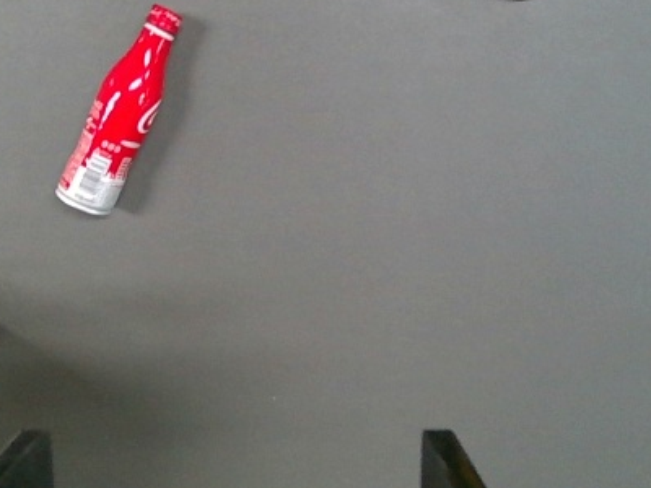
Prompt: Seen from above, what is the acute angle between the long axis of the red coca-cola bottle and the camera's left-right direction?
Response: About 61 deg.

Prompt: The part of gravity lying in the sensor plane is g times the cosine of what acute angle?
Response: About 77 deg.

